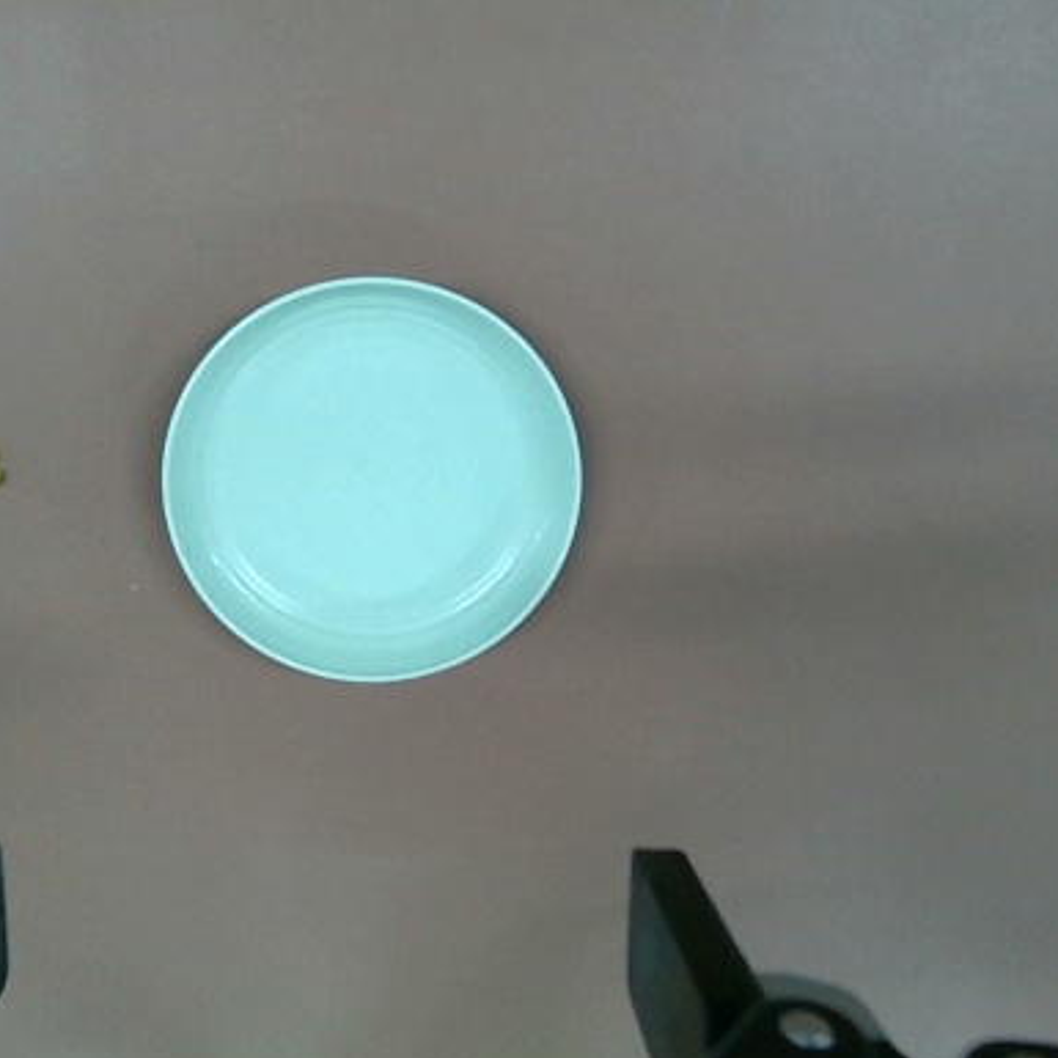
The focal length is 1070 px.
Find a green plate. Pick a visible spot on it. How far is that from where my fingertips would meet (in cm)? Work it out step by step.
Where the fingertips would meet: pixel (326, 872), depth ≈ 16.4 cm
Green plate: pixel (372, 482), depth ≈ 52.5 cm
Forward = object depth − fingertip depth = 52.5 − 16.4 = 36.1 cm
Right of the fingertips ≈ -0.1 cm
Down from the fingertips ≈ -6.1 cm
Total distance = √(forward² + right² + down²) = √(36.1² + (-0.1)² + (-6.1)²) = 36.6 cm
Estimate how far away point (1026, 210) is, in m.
0.503
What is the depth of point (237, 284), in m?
0.504
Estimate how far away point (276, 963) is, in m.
0.597
